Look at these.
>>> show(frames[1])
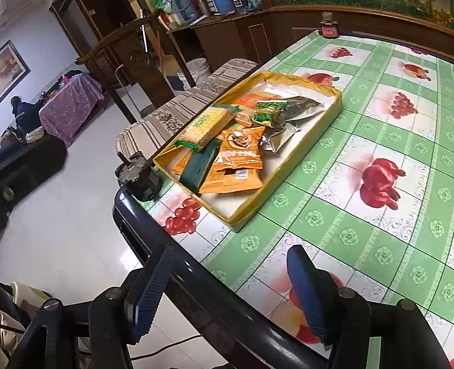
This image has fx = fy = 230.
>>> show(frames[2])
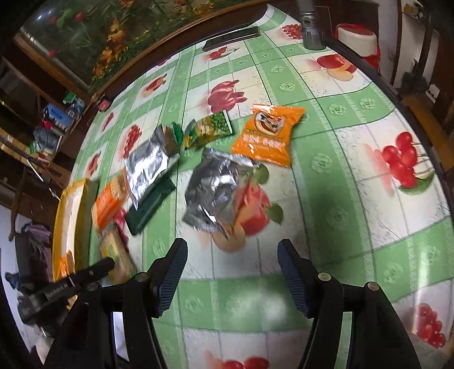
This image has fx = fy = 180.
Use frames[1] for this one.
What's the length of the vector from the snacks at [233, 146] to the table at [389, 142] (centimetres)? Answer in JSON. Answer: {"result_cm": 24.3}
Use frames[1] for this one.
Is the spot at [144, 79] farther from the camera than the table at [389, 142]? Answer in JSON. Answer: {"result": true}
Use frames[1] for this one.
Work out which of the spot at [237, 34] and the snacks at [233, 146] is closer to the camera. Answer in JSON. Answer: {"result": "snacks at [233, 146]"}
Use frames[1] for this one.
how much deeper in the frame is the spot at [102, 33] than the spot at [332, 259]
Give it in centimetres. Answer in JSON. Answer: {"result_cm": 232.2}
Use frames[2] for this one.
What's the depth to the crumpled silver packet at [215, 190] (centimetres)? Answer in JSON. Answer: {"result_cm": 17.7}
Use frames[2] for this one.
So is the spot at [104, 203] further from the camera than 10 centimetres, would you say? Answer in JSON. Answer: {"result": true}
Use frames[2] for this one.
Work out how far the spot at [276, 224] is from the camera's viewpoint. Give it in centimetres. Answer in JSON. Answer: {"result_cm": 16.2}
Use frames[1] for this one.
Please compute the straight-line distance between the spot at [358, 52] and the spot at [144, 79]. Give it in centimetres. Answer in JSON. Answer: {"result_cm": 86.9}
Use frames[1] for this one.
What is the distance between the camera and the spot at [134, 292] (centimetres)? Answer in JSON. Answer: {"result_cm": 7.7}
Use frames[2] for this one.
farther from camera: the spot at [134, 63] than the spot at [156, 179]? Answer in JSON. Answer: {"result": true}
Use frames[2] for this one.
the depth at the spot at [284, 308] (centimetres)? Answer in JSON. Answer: {"result_cm": 12.6}
